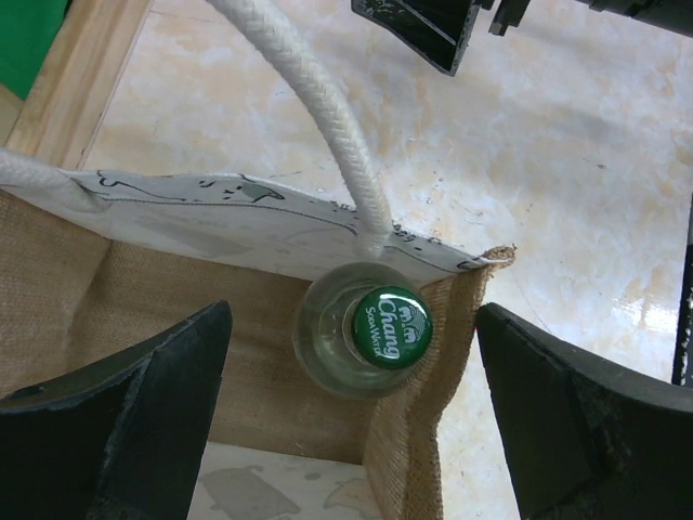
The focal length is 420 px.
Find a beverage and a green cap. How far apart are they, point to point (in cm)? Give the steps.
Beverage: at (364, 329), depth ≈ 13.4 cm
Green cap: at (391, 325), depth ≈ 13.4 cm
Offset in the image plane ≈ 0.9 cm
Depth offset = 13.4 - 13.4 = 0.0 cm
Straight-line distance = √(offset in the image plane² + depth offset²) = √(0.9² + 0.0²) = 0.9 cm
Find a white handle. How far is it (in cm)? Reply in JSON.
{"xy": [263, 24], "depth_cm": 8.6}
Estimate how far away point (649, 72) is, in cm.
37.2
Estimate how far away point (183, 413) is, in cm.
11.0
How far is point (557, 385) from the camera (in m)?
0.090
